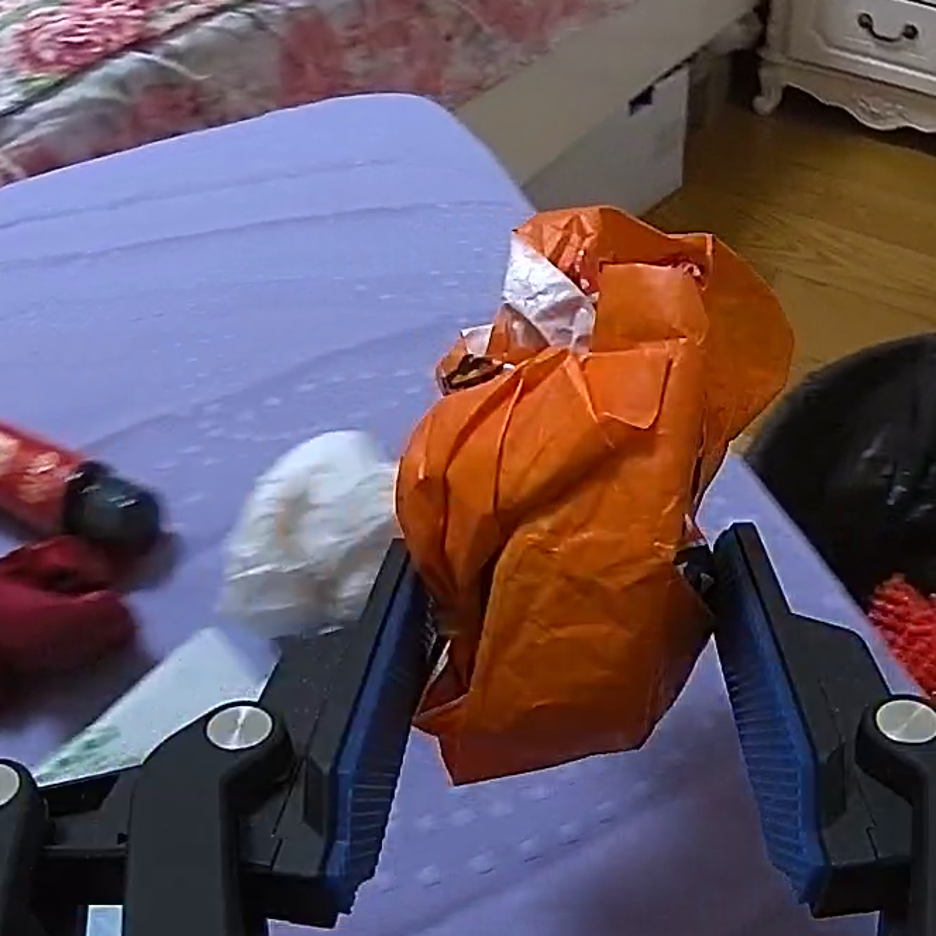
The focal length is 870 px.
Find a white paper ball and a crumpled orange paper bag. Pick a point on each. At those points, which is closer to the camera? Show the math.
White paper ball: pixel (313, 529), depth ≈ 16.7 cm
Crumpled orange paper bag: pixel (588, 487), depth ≈ 9.9 cm
Depths: 9.9 < 16.7
Answer: crumpled orange paper bag
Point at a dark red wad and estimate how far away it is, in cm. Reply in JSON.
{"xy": [10, 649], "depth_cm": 14.9}
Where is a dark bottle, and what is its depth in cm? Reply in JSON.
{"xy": [17, 465], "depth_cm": 19.3}
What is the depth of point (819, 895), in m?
0.064
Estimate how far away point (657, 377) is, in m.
0.104
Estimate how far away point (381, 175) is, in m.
0.341
